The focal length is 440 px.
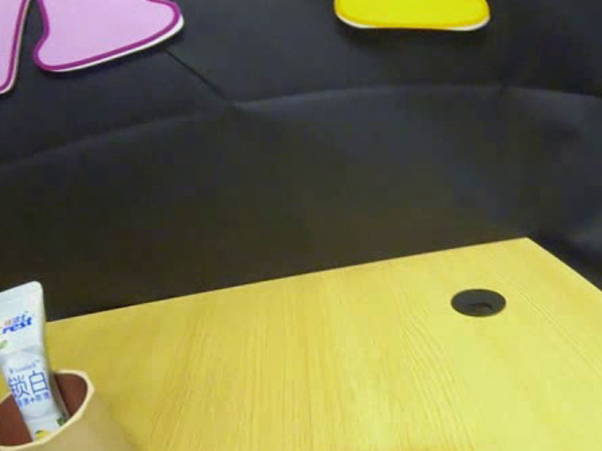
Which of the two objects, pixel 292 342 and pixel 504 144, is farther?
pixel 504 144

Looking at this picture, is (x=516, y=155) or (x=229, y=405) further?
(x=516, y=155)

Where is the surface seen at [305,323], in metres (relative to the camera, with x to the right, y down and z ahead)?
(0.005, 0.105, 0.403)

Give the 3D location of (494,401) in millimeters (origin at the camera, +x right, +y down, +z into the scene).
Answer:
(135, 124, 249)

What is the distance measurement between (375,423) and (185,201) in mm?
321

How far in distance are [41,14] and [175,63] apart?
6.27 inches

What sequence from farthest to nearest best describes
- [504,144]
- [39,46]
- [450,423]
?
1. [504,144]
2. [39,46]
3. [450,423]

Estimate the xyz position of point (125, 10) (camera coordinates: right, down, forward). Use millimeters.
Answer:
(-154, -251, 354)

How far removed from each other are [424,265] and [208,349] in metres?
0.260

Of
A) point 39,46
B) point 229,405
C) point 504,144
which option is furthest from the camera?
point 504,144

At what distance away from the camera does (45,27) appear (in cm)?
34.1

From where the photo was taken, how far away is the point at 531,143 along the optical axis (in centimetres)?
45.2

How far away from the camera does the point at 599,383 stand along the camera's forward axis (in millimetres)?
238

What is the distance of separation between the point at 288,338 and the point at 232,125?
0.792 ft

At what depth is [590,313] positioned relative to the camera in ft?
1.064

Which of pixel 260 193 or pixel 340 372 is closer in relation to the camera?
pixel 340 372

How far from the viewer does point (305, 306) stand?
1.431ft

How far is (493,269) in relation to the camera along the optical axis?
44.0 cm

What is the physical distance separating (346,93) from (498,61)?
0.181 m

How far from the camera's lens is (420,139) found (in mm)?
449

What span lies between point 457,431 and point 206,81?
1.296 feet

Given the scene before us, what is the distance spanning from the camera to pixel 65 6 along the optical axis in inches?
13.23

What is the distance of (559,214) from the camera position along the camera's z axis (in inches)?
19.39
